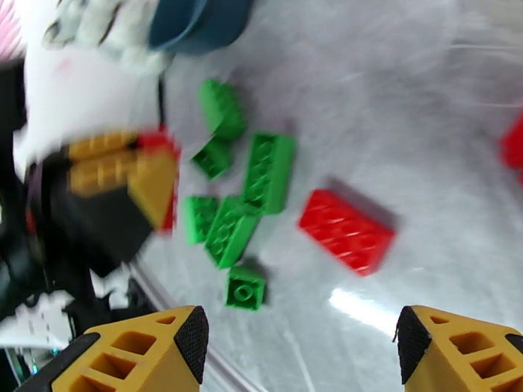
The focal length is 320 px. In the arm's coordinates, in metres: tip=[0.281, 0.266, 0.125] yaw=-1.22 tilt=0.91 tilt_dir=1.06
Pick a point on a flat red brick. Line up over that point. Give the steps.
Flat red brick: at (347, 231)
Where the gripper would land: (423, 269)
Offset right in the image ≈ -0.044 m
Offset up in the image ≈ 0.027 m
Image right, in the arm's axes = (cos(yaw), sin(yaw)) = (cos(-1.22), sin(-1.22)) = (0.344, -0.939)
Image up, in the arm's axes = (-sin(yaw), cos(yaw)) = (0.939, 0.344)
Move = offset right · image right + offset up · image up = -0.044 · (0.344, -0.939) + 0.027 · (0.939, 0.344) = (0.010, 0.051) m
Target = tip + move = (0.281, 0.266) + (0.010, 0.051) = (0.291, 0.317) m
Distance to move = √(0.010² + 0.051²) = 0.052 m
Already lined up (within 0.02 m)? 0.052 ≥ 0.02, so no
